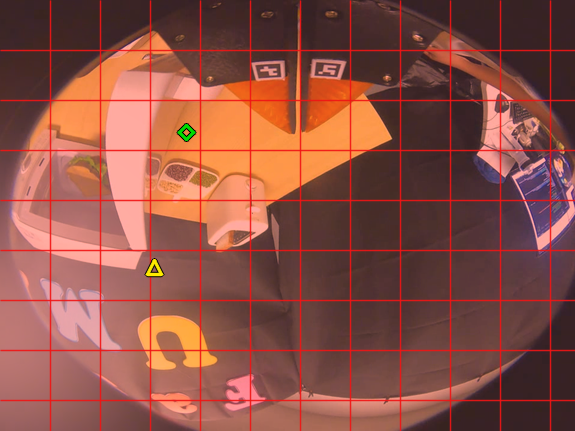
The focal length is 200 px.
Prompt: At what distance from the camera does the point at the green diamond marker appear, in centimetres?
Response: 32.0 centimeters, roughly.

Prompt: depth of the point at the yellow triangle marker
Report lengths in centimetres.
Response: Close to 59.0 centimeters.

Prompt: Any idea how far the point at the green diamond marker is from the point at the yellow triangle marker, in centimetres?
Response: My estimate is 57.7 centimeters.

